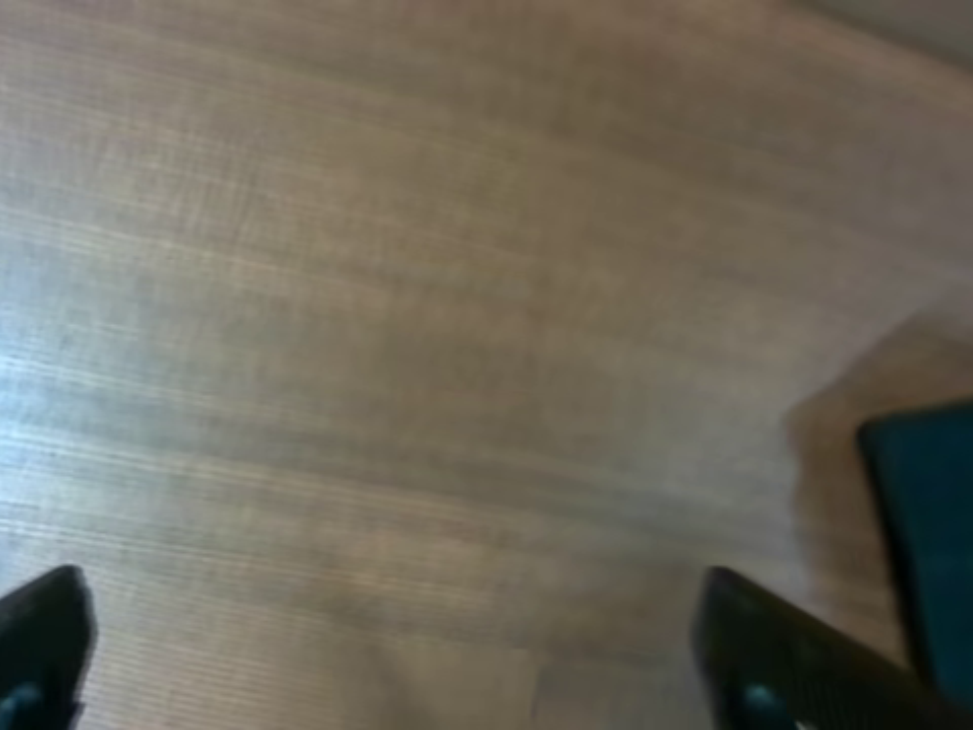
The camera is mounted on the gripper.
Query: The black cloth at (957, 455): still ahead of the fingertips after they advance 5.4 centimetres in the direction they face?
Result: Yes.
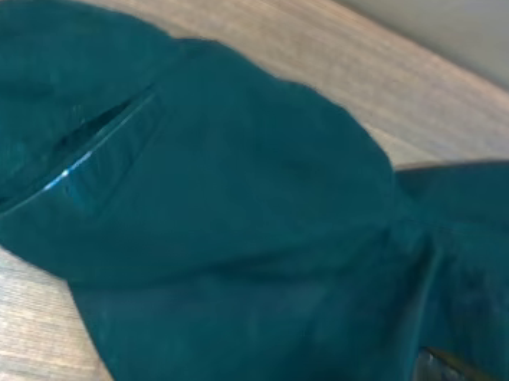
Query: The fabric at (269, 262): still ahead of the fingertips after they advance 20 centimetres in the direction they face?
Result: No.
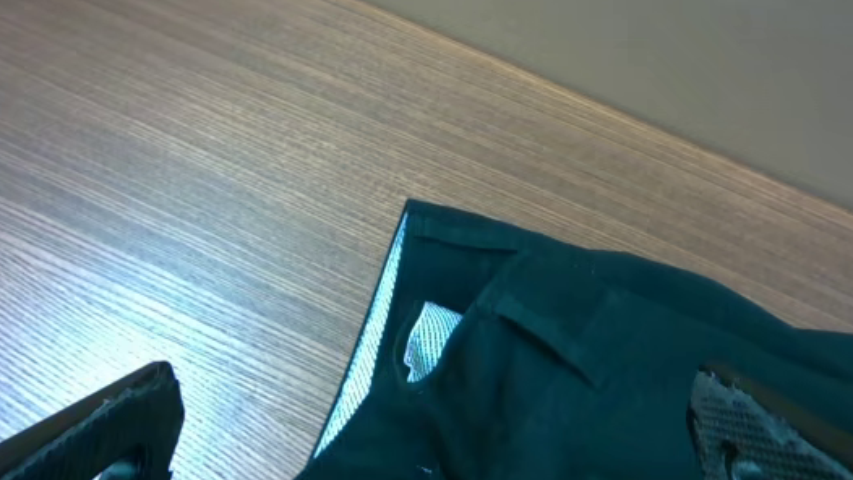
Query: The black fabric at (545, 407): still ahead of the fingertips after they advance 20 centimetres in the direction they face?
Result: No.
